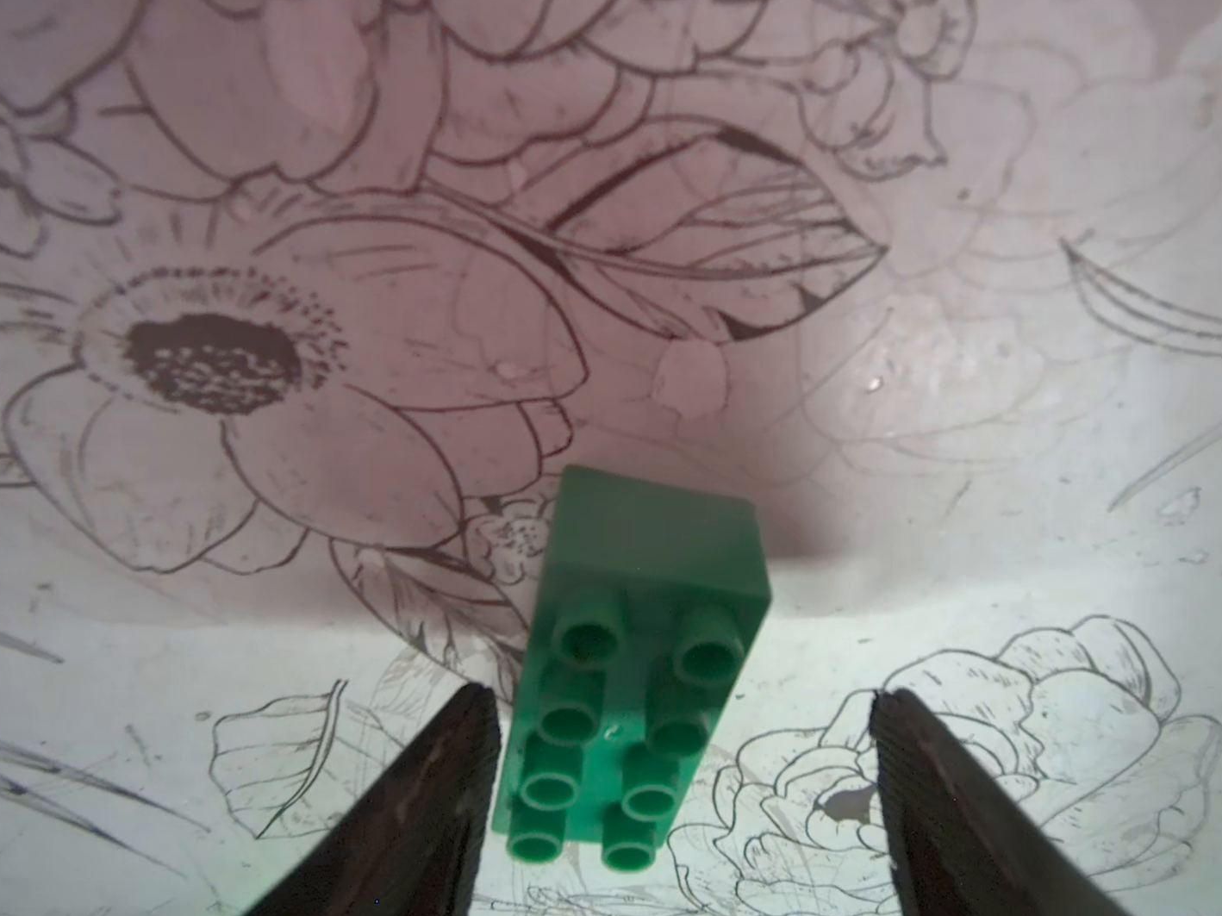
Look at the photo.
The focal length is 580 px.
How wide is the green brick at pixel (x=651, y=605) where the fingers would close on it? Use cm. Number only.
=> 3.0
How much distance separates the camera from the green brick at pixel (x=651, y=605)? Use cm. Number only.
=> 8.0
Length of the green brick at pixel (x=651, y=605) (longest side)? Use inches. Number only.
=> 2.5
